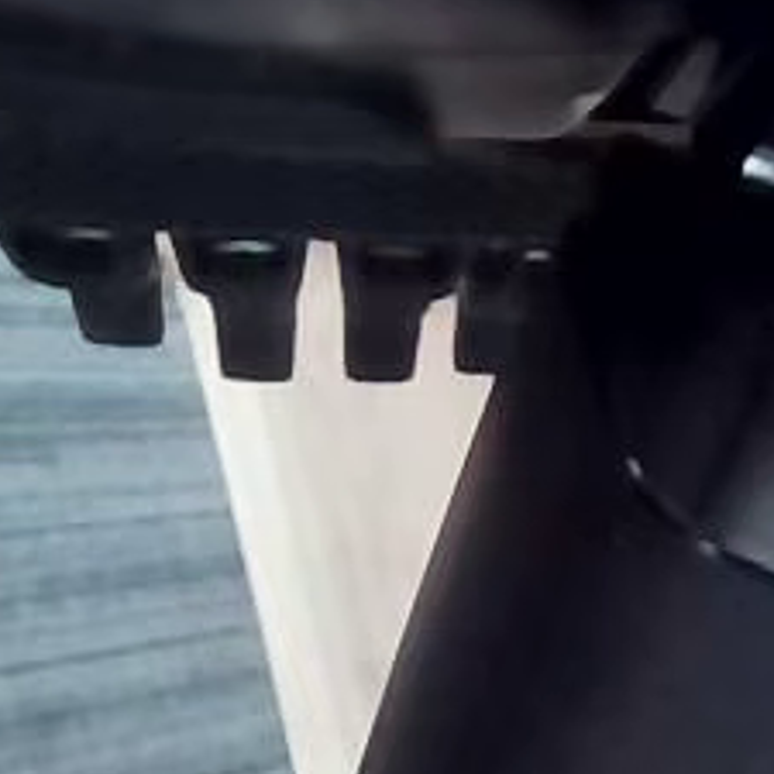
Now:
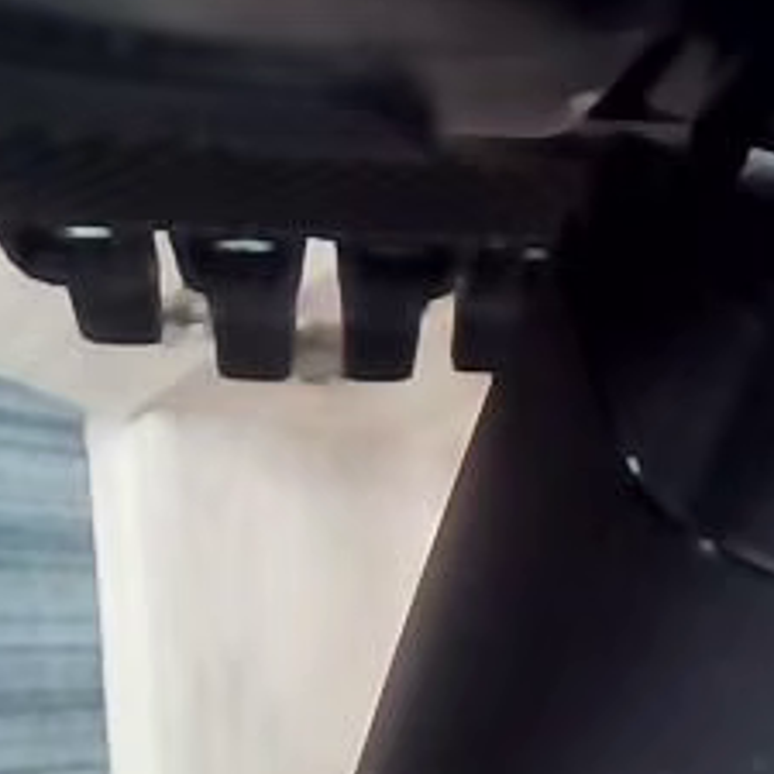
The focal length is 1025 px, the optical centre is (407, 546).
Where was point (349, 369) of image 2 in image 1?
on the gripper
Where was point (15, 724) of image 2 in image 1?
[161, 594]
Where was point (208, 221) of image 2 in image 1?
on the gripper
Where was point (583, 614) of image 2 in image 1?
on the gripper
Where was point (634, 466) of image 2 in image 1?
on the gripper
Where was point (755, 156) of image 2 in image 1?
on the gripper
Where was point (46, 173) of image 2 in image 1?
on the gripper
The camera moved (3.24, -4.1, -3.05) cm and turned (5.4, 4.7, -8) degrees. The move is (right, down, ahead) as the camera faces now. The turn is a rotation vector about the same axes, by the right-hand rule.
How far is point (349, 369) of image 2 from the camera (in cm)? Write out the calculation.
In image 1: it moves with the camera, so can't triangulate
Depth by eye ≈ 16.0 cm
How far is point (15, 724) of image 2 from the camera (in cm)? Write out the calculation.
In image 1: (161, 594)
Lens distortion: small
Without the rotation = (161, 594) rotated by (-5.4, -4.7, 8) degrees = (57, 652)
Disparity in y = 652 − 724 = -72 px
Pixels from centre = 652 − 546 = 106 px
Depth = (focal length × move down − pixels from centre × move ahead) ÷ disparity = (1025 × (-4.1) − 106 × (-3.05)) ÷ (-72) = (-4202.5 − (-323.3)) ÷ (-72) = -3879.2 ÷ (-72) = 53.9 cm
